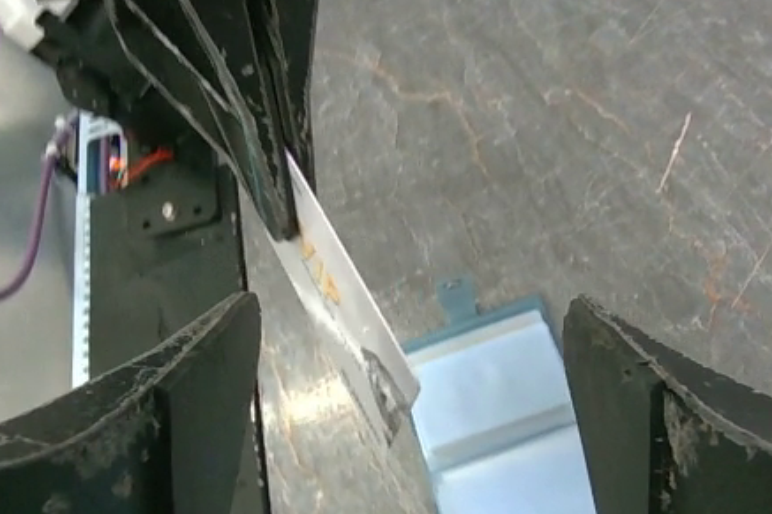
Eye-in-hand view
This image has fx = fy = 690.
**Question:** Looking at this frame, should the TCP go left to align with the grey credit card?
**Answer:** Yep

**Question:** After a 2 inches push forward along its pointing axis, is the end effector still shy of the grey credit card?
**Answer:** Nope

